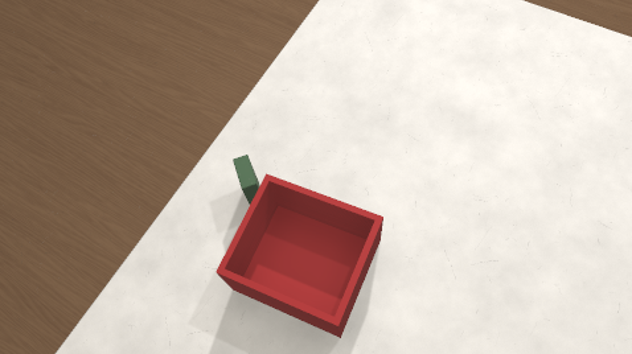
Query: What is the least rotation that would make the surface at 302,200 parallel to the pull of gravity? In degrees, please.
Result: 1°
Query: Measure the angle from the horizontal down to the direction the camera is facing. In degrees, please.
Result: 64°
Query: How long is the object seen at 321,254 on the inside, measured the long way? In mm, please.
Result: 123 mm
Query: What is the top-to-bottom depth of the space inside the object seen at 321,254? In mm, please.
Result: 72 mm
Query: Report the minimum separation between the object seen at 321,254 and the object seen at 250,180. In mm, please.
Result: 6 mm
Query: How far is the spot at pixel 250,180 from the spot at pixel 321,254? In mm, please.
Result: 121 mm
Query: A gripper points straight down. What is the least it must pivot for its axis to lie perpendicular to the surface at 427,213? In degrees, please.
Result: 0°
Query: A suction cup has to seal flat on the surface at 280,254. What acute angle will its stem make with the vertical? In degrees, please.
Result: 0°
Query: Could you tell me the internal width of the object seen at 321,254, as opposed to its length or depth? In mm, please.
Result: 108 mm
